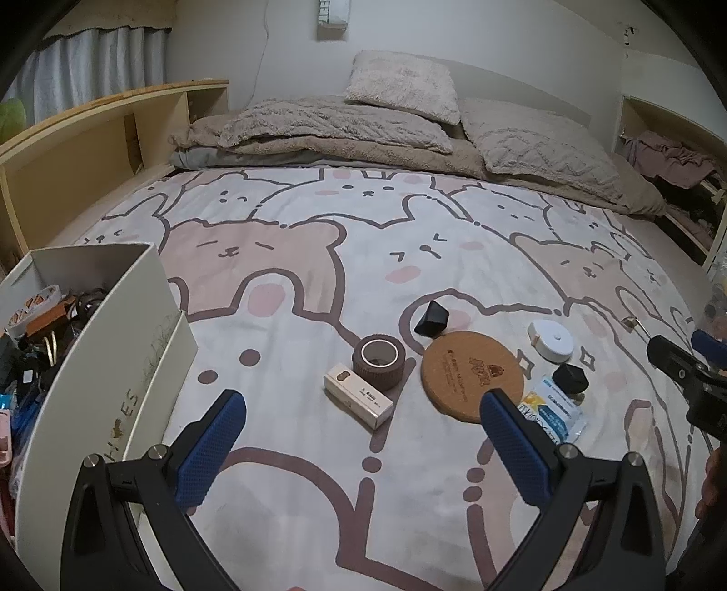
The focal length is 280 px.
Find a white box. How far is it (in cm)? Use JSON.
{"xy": [142, 335], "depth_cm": 15.3}
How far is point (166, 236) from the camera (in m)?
0.384
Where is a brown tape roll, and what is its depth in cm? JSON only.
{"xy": [380, 356], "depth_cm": 21.9}
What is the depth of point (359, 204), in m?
0.487
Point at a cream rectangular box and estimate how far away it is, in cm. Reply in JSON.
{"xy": [367, 403], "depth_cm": 19.3}
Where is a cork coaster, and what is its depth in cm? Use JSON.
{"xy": [463, 364], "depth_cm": 23.1}
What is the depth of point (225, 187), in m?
0.538
